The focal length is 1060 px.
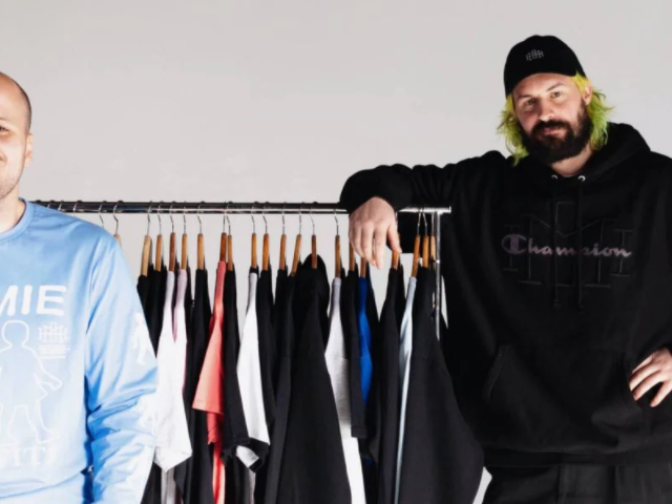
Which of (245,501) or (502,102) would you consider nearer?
(245,501)

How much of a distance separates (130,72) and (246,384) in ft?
6.45

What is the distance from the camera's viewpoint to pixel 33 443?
1756mm

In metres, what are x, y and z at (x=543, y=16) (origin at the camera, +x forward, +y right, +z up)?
(4.25, 0.82, 0.93)

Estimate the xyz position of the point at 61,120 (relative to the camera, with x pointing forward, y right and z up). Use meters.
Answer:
(4.10, -1.07, 0.52)

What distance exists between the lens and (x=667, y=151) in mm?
4285

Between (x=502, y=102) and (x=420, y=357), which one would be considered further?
(x=502, y=102)

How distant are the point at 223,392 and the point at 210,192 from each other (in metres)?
1.69

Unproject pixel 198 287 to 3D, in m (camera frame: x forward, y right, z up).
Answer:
(2.60, -0.34, -0.09)

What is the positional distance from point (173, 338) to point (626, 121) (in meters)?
2.40

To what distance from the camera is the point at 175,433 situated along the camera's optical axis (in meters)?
2.50

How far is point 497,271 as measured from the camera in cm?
249

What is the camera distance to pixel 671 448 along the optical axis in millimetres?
2495

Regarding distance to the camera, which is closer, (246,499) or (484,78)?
(246,499)

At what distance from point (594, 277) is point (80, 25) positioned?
8.17ft

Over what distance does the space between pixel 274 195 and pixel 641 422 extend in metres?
2.04

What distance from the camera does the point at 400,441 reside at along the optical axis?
2526 mm

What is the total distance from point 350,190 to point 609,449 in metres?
0.82

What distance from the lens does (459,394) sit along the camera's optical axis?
8.36ft

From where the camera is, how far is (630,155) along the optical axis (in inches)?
99.4

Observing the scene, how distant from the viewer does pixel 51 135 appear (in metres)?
4.09
